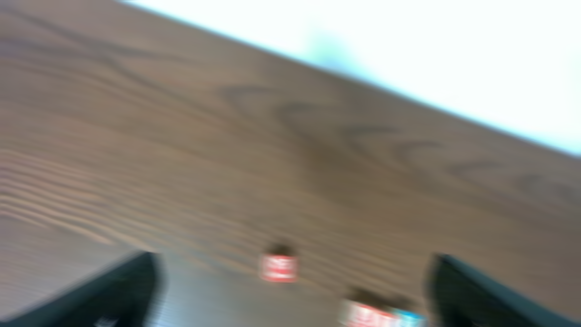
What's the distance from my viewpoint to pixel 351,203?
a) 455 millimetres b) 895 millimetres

a

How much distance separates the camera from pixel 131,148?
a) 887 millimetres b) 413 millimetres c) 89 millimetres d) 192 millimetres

b

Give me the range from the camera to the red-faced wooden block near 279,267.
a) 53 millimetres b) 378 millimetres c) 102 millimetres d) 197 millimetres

b

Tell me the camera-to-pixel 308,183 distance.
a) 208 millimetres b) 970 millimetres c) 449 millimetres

c

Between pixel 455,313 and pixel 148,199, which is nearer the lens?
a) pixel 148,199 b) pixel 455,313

b

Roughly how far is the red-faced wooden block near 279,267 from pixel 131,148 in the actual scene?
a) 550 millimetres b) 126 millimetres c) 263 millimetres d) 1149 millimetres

c

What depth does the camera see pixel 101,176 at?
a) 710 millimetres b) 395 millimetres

b

